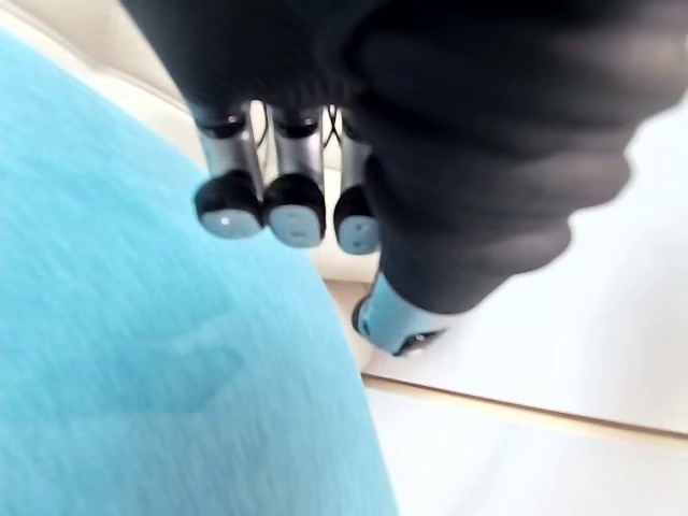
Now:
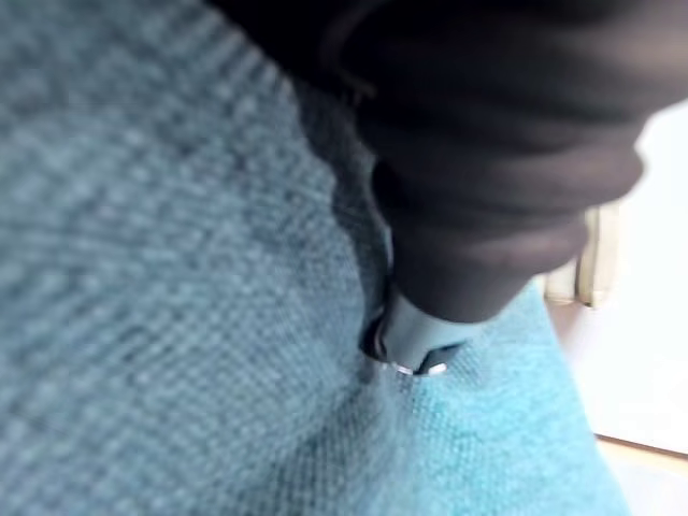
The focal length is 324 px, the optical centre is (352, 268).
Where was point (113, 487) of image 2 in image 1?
out of view
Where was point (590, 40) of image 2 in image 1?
on the gripper
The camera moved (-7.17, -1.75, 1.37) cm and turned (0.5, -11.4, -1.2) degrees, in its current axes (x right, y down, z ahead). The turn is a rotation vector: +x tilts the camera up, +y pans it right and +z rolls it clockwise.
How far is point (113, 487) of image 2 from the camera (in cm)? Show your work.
In image 1: out of view, so can't triangulate
Depth: about 4.3 cm
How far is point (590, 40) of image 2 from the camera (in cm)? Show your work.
In image 1: it moves with the camera, so can't triangulate
Depth: about 3.6 cm
